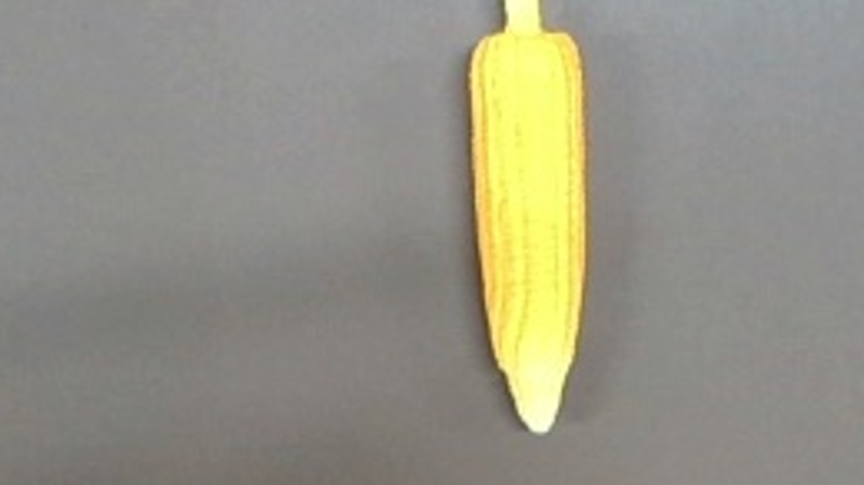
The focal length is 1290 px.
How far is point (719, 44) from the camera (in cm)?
57.9
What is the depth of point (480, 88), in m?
0.549
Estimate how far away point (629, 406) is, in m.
0.611
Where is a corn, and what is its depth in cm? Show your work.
Pixel: (533, 197)
Opposite edges: (473, 197), (586, 197)
Span in the image = 586 - 473 = 113 px
Physical span ≈ 4.9 cm
Depth = focal length × physical span / span in the image = 1290 × 4.9 / 113 = 55.9 cm
